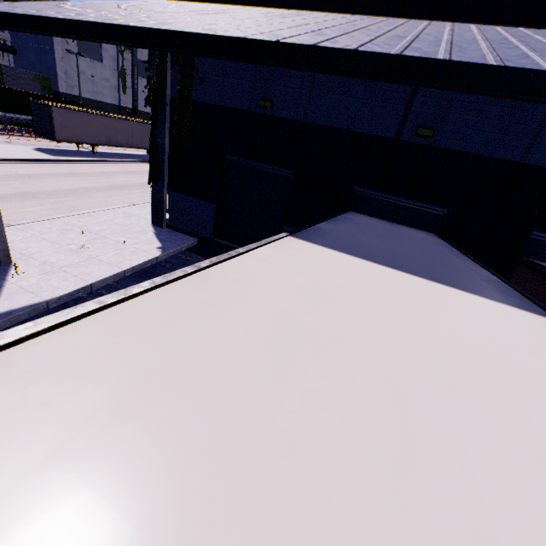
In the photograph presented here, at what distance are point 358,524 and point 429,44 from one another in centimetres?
482

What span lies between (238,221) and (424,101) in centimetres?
721

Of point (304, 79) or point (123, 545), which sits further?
point (304, 79)

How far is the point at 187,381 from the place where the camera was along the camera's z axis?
0.82 metres

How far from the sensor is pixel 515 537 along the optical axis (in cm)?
62

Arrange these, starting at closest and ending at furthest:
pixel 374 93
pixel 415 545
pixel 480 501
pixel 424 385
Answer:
pixel 415 545, pixel 480 501, pixel 424 385, pixel 374 93

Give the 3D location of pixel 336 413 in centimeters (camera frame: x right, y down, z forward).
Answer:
(19, 43, 84)

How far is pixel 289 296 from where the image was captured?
1.56 m

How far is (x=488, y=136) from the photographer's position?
23.9 ft

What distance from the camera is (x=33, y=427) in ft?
1.96

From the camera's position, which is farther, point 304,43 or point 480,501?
point 304,43

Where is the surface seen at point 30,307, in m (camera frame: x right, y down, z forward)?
(-5.56, 0.79, 6.25)

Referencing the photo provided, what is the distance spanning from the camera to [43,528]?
46cm

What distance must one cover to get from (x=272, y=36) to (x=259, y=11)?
487cm

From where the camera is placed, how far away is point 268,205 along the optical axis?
1052 cm

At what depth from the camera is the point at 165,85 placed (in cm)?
1008

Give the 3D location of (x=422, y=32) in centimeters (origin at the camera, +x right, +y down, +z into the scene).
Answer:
(246, -395, 449)

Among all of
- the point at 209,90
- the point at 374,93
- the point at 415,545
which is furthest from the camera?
the point at 209,90

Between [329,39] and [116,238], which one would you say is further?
[116,238]

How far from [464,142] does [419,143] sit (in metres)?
1.12

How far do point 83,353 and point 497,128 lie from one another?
32.5 feet

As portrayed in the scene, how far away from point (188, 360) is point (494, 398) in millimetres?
1207

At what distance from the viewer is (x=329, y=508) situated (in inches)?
23.0
